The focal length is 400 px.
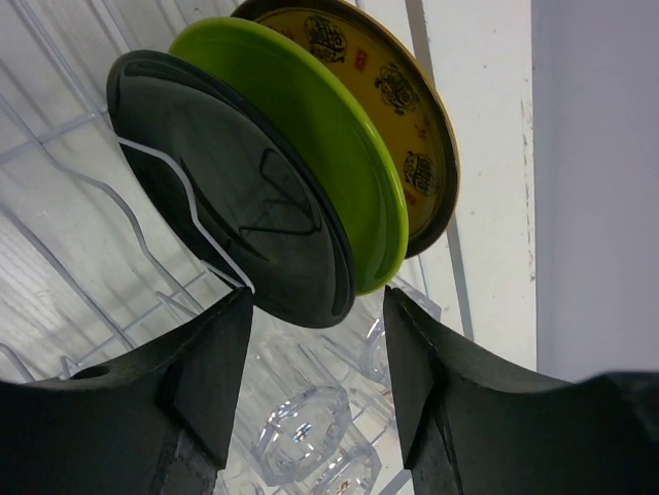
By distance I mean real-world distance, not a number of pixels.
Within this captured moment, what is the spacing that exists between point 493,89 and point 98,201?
357mm

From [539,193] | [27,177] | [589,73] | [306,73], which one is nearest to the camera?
[306,73]

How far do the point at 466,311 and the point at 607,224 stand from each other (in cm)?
20.1

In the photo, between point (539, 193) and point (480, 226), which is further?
point (539, 193)

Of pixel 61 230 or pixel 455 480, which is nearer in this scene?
pixel 455 480

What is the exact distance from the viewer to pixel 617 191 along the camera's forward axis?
454mm

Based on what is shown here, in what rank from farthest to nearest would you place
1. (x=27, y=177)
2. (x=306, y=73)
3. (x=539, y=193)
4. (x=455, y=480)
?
(x=539, y=193), (x=27, y=177), (x=306, y=73), (x=455, y=480)

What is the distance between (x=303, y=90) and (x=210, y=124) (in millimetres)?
36

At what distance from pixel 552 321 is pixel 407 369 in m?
0.670

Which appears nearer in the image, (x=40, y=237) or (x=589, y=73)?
(x=40, y=237)

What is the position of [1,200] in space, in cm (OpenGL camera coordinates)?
(-16.7, 2.5, -19.9)

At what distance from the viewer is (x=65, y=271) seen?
0.744 feet

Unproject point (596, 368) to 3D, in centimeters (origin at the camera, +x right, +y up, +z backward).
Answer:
(43.1, -19.5, -65.7)

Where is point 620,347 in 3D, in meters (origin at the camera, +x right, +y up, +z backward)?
(0.422, -0.143, -0.589)

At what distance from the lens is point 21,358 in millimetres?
229

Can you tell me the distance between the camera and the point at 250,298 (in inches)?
5.76

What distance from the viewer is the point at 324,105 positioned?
5.76 inches

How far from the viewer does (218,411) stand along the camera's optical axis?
0.107 meters

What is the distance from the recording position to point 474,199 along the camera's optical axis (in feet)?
1.426

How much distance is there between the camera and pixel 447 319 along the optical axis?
491 mm

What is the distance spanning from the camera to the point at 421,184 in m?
0.199

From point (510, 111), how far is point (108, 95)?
38.2 cm

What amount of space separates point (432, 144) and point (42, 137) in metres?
0.192
